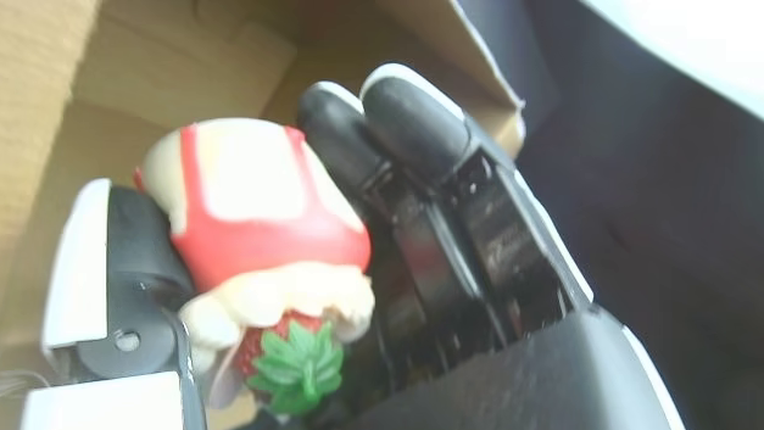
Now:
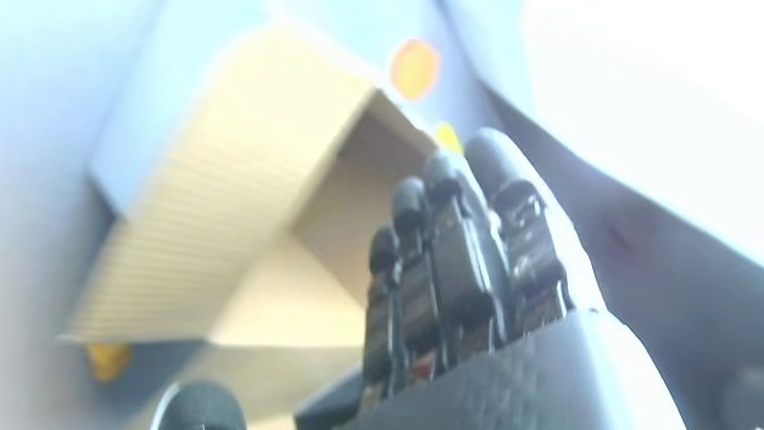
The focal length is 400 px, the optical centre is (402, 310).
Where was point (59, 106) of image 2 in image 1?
out of view
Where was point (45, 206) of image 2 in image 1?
out of view
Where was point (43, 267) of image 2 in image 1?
out of view
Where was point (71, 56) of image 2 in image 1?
out of view
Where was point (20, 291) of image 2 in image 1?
out of view
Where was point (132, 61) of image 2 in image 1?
out of view
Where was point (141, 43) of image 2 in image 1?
out of view
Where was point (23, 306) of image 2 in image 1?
out of view
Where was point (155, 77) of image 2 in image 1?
out of view
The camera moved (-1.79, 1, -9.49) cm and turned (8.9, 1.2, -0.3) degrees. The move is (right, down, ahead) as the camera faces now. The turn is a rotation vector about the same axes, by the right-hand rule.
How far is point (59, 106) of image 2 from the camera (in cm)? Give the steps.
Same point in image 1: out of view, so can't triangulate
Estimated depth ≈ 22.2 cm
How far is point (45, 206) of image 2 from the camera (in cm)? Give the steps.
Same point in image 1: out of view, so can't triangulate
Estimated depth ≈ 25.1 cm
